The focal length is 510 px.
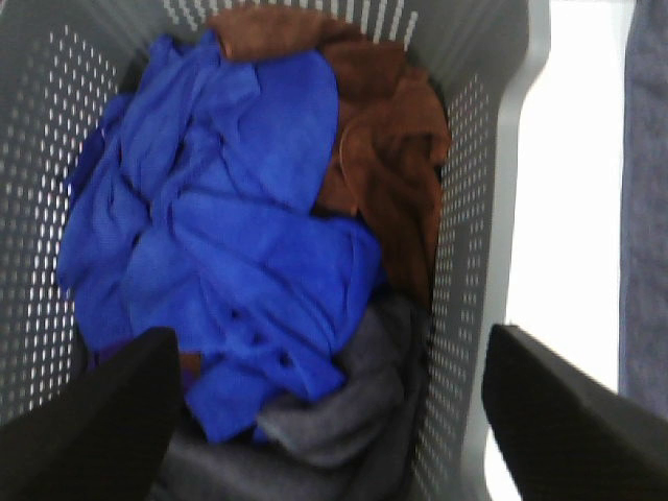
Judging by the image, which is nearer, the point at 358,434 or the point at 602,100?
the point at 358,434

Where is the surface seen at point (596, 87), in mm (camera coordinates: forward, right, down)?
(435, 221, -118)

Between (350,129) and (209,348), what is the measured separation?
0.579ft

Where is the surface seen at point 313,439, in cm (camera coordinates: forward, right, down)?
(31.2, -1.1, 12.8)

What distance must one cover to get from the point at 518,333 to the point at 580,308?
0.344 m

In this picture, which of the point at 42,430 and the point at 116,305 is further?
the point at 116,305

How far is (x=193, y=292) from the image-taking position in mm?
337

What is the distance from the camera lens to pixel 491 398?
0.383ft

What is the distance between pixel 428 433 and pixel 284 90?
24.0 cm

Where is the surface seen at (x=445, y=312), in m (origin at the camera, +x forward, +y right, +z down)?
(0.327, 0.072, 0.054)

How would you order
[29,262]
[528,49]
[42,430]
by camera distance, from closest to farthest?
[42,430] → [528,49] → [29,262]

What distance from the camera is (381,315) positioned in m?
0.353

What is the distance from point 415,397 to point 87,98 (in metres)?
0.291

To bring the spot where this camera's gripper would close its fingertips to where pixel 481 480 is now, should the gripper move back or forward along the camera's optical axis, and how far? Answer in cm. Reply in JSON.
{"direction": "forward", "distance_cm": 11.0}

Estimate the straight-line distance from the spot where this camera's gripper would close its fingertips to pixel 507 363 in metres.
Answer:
0.039

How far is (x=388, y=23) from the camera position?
1.156ft

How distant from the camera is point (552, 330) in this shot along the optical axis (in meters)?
0.412

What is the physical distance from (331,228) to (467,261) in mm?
102

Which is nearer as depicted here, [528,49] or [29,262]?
[528,49]

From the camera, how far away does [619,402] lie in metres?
0.085

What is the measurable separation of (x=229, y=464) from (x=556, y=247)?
29.5 centimetres

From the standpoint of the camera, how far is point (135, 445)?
9.5cm

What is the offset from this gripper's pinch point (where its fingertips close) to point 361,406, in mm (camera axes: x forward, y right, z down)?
(199, 18, 79)

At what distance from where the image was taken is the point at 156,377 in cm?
10.4

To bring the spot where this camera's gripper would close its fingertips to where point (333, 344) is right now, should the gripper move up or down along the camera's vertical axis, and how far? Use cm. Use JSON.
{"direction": "down", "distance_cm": 4.6}

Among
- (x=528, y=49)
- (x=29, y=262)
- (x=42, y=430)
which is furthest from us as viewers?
(x=29, y=262)

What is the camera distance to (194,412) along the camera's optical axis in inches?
12.90
